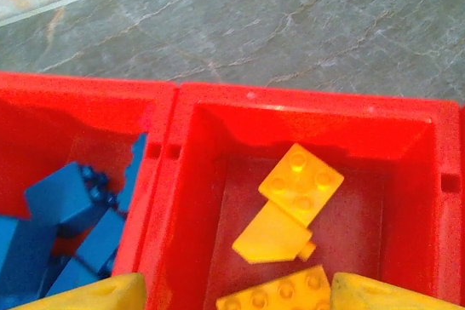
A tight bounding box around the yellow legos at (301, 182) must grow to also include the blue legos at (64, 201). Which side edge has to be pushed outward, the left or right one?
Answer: left
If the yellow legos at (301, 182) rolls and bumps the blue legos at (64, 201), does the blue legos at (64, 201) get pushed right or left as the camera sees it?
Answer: left
